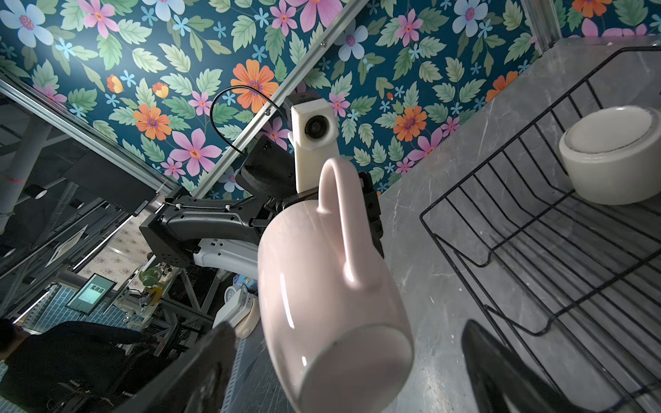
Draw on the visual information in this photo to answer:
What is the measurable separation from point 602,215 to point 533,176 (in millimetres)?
119

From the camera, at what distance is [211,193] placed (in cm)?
74.4

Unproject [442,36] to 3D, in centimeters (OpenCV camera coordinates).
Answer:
(25.2, -38.1, 57.6)

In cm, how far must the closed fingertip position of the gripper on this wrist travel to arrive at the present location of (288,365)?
2.7

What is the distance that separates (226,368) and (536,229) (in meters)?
0.43

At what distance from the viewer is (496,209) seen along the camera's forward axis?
0.42 metres

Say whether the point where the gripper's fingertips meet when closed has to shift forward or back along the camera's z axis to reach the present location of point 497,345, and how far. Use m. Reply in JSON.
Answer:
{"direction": "back", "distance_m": 0.019}

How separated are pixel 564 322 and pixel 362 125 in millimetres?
558

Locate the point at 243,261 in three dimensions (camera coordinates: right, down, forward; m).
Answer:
(-0.187, 0.108, 0.443)

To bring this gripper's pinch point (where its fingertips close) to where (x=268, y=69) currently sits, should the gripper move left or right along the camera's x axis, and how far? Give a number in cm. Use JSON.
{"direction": "left", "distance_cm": 18.6}

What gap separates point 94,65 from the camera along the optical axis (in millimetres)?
564

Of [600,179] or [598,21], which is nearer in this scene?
[600,179]

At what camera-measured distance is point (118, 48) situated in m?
0.55

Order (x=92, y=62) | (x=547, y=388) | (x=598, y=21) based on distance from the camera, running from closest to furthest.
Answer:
1. (x=547, y=388)
2. (x=598, y=21)
3. (x=92, y=62)

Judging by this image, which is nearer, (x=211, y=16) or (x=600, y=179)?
(x=600, y=179)

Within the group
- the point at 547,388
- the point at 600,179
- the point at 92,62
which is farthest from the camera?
the point at 92,62

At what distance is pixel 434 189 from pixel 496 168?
133 mm

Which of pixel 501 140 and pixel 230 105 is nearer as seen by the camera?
pixel 501 140

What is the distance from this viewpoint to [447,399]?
0.32m

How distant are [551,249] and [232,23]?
0.74 metres

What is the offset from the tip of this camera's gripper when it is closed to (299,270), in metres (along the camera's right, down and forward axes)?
(-0.021, -0.018, 0.020)

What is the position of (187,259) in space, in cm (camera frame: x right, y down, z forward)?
(-28.1, 10.0, 42.4)

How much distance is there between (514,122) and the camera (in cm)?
51.1

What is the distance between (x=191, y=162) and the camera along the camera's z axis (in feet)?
2.27

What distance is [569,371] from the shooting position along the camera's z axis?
0.25 m

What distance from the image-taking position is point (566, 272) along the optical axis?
301 millimetres

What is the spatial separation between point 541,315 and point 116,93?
3.180ft
